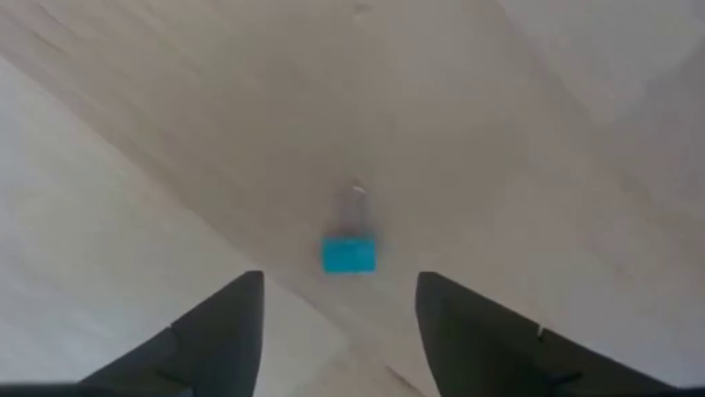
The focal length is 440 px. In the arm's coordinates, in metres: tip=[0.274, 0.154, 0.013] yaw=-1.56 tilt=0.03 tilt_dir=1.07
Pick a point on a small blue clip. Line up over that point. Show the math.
Small blue clip: pixel (348, 254)
Where the gripper would land: (348, 261)
Error right in the image ≈ 0.000 m
Error up in the image ≈ 0.002 m
Image right, in the arm's axes = (cos(yaw), sin(yaw)) = (cos(-1.56), sin(-1.56)) = (0.011, -1.000)
Image up, in the arm's axes = (-sin(yaw), cos(yaw)) = (1.000, 0.011)
Move = error right · image right + error up · image up = 0.000 · (0.011, -1.000) + 0.002 · (1.000, 0.011) = (0.002, 0.000) m
Target = tip + move = (0.274, 0.154) + (0.002, 0.000) = (0.276, 0.154) m
Distance to move = √(0.002² + 0.000²) = 0.002 m
Lined up before the move (within 0.02 m)? 0.002 < 0.02, so yes
